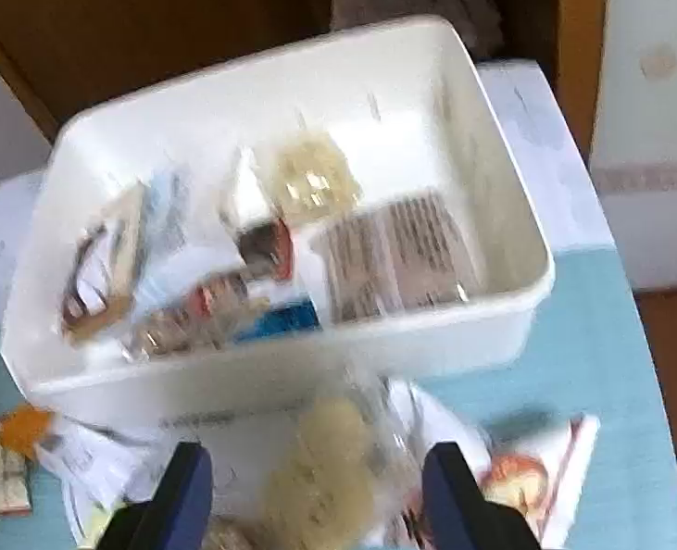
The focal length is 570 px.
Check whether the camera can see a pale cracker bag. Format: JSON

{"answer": true}

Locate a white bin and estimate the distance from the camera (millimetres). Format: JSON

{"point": [315, 362], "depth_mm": 276}

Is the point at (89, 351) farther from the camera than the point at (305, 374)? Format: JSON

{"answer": true}

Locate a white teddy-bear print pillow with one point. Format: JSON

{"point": null}

